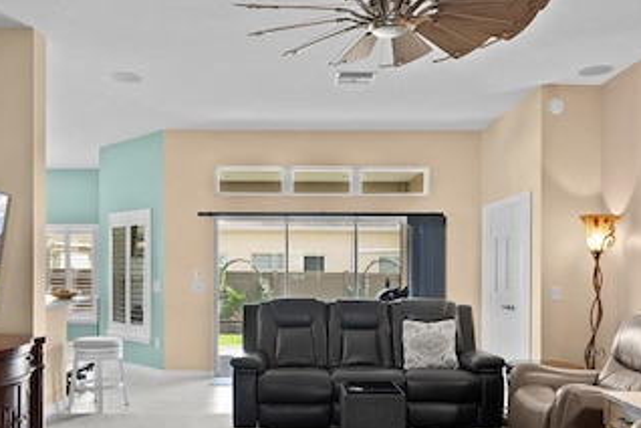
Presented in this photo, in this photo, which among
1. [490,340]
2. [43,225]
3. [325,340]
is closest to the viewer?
[43,225]

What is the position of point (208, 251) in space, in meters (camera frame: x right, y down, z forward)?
(-1.40, 0.48, 9.00)

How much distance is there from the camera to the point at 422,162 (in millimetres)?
9129

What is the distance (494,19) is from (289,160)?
5736 mm

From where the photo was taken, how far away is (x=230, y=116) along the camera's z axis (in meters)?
8.33

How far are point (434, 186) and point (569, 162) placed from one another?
2490 mm

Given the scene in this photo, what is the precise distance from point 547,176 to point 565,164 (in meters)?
0.19

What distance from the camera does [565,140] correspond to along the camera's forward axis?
22.4ft

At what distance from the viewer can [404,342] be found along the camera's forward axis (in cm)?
650

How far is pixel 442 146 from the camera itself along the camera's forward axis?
9167 mm

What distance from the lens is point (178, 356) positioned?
8.90 meters

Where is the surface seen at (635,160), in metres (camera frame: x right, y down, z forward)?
(2.60, -0.43, 6.05)

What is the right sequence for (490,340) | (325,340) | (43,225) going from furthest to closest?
(490,340), (325,340), (43,225)

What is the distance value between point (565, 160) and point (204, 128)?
14.3 feet

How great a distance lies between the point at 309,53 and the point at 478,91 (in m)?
1.98

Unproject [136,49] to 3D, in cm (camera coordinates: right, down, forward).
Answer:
(-144, -127, 577)

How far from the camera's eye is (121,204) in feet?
32.3

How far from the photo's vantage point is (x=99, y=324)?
428 inches

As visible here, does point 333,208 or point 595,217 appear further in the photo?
point 333,208

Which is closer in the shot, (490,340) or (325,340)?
(325,340)

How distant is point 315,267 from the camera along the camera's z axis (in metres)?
9.09

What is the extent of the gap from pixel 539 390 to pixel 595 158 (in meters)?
2.70
